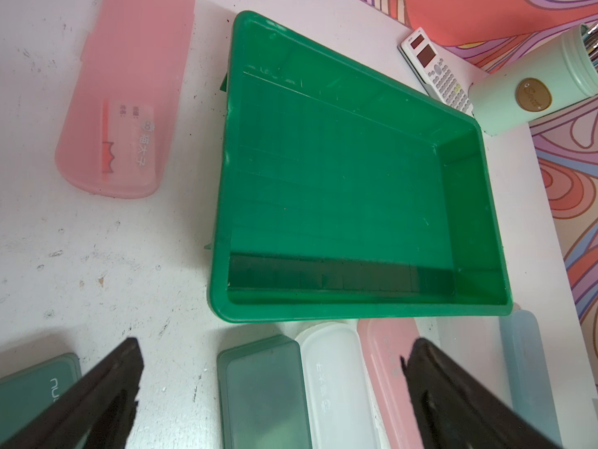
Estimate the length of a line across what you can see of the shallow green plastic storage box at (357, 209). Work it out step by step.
True size ≈ 23.8 cm
Endpoints: (353, 60), (360, 317)
Size in pixels = sqrt((360 - 353)^2 + (317 - 60)^2) = 257 px
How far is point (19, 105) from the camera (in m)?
0.208
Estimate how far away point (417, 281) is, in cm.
35.1
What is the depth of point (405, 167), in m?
0.390
